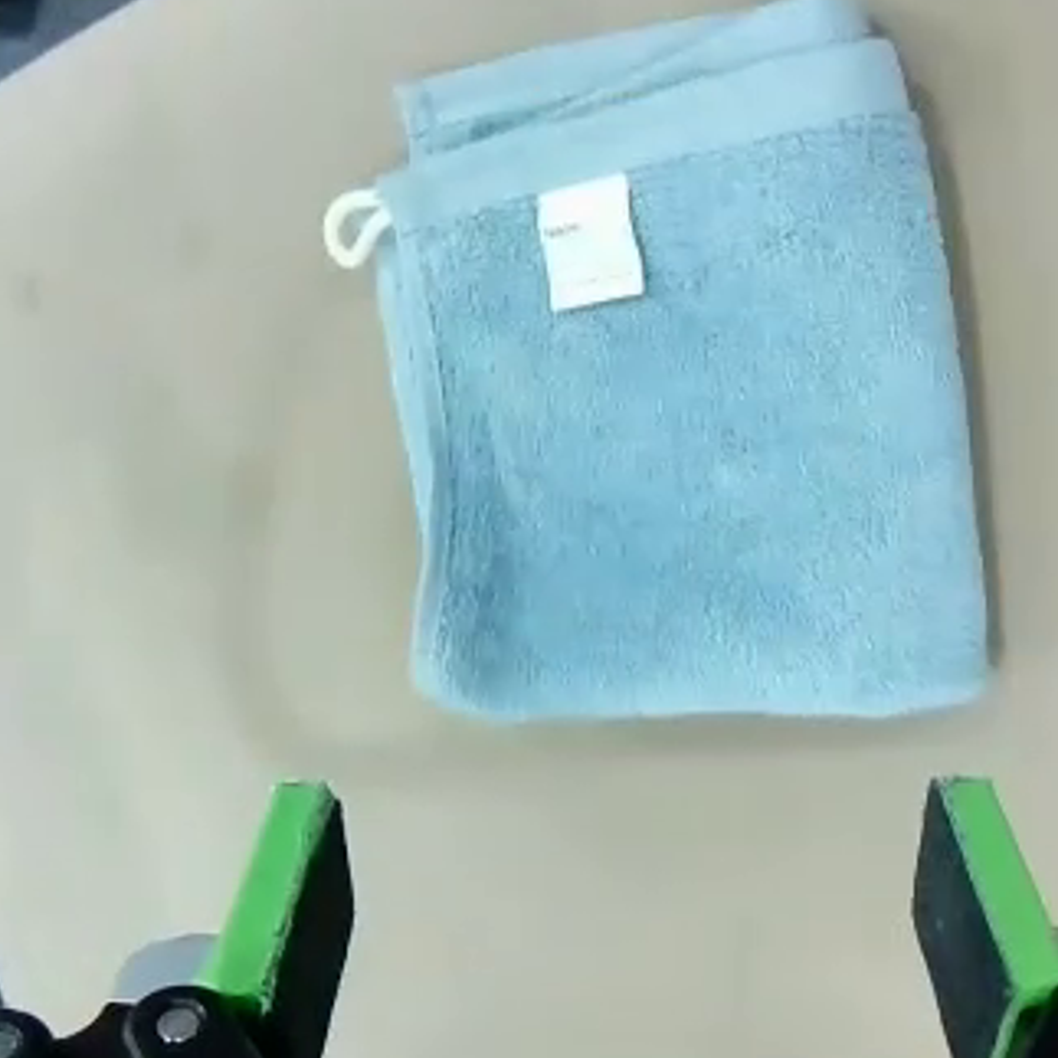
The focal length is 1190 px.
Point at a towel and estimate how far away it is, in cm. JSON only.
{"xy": [660, 280], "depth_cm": 32.0}
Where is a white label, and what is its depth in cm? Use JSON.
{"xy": [587, 234], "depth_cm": 32.8}
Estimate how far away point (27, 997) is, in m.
0.669
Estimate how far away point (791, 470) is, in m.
0.315
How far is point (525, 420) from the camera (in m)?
0.358
